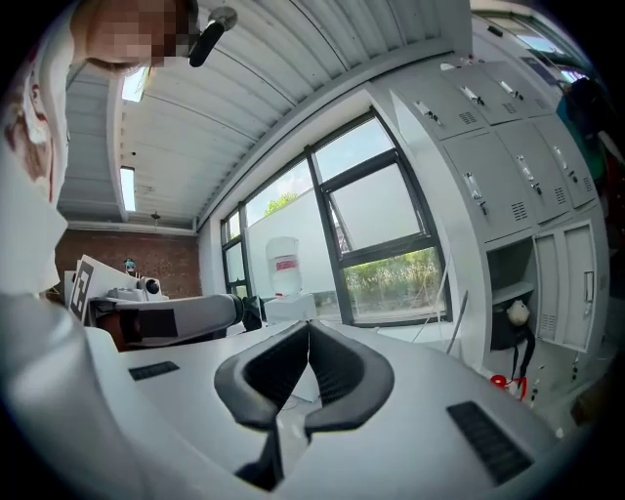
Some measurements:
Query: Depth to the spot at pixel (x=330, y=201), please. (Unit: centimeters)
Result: 160.3 centimeters.
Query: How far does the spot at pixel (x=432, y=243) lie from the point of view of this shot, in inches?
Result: 38.9 inches.
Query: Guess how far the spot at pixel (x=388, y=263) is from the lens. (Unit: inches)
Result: 50.4 inches.
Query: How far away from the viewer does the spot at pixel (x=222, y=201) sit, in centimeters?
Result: 253.7 centimeters.
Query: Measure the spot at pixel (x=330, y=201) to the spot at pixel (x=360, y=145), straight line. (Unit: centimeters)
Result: 74.4 centimeters.
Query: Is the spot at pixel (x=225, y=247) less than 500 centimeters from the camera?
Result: Yes.
